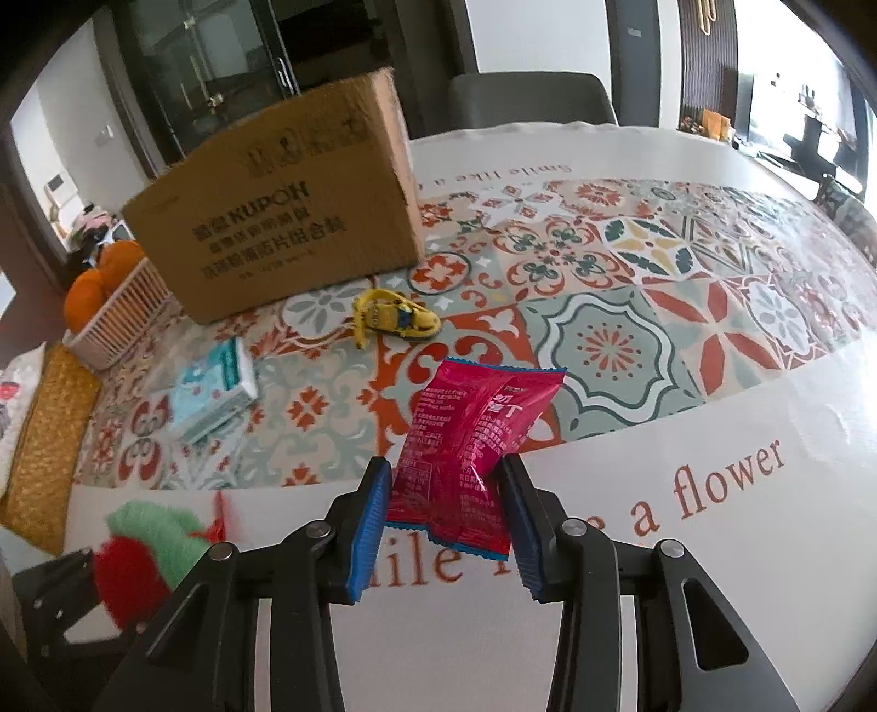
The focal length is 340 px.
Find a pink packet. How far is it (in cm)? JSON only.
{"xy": [466, 455], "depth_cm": 10.2}
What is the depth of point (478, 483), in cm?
10.0
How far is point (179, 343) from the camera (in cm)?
27.1
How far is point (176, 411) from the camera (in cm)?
17.7
